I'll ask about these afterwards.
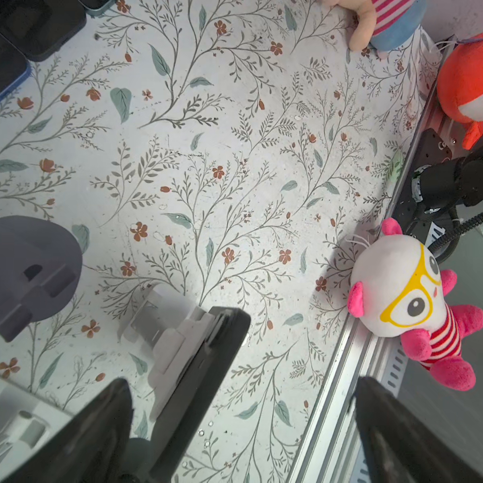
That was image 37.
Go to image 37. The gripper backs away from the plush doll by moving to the left.
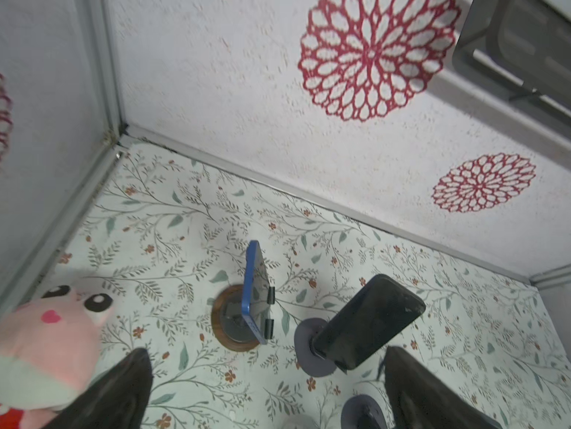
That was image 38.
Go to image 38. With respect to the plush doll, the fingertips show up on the right side of the frame.
